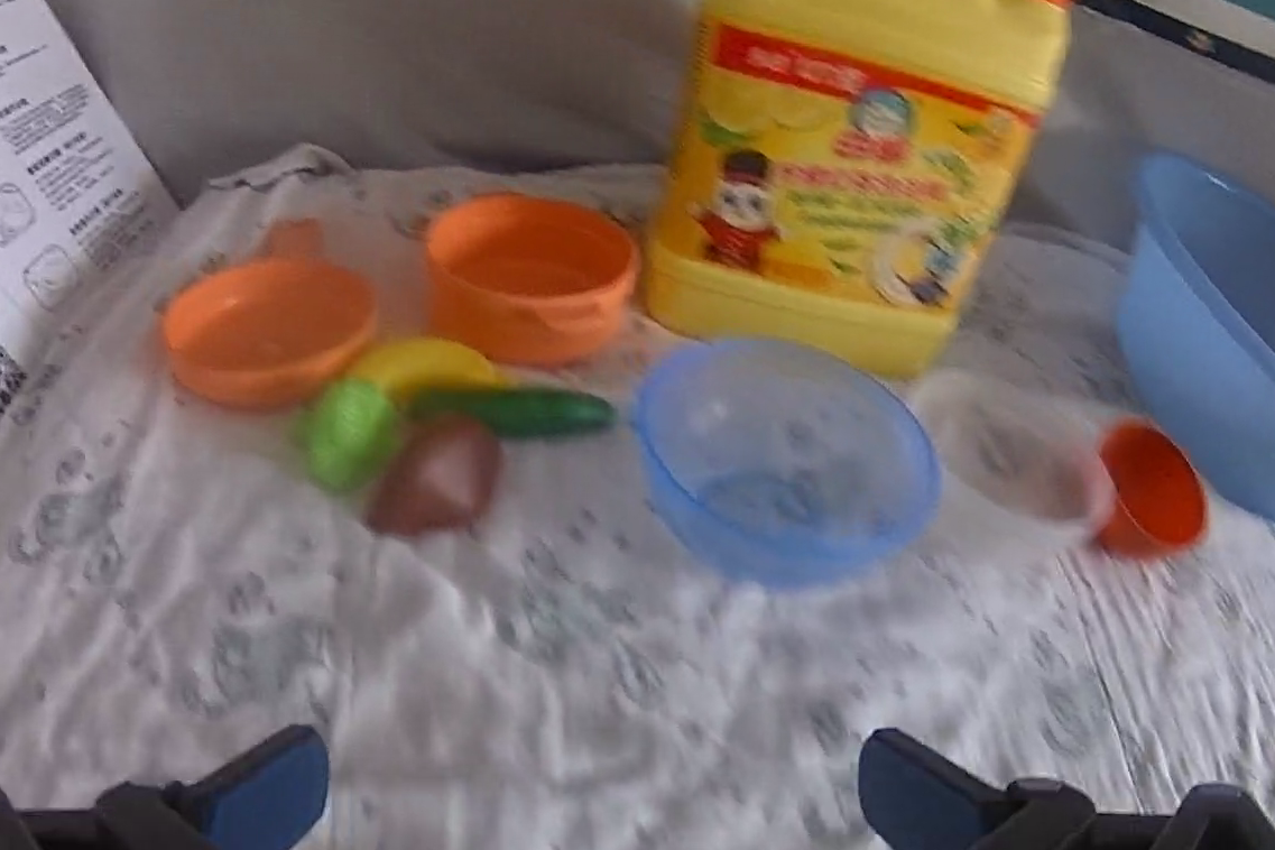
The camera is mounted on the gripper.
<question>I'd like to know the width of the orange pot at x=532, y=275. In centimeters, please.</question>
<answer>9 centimeters</answer>
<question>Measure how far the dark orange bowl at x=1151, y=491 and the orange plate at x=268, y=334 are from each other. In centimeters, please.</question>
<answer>40 centimeters</answer>
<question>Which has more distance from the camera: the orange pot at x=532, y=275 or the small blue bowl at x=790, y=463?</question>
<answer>The orange pot</answer>
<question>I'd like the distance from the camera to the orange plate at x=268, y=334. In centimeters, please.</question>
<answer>33 centimeters</answer>
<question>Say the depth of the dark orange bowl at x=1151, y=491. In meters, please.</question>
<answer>0.32 meters</answer>
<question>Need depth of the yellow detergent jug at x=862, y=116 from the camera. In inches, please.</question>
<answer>11 inches</answer>
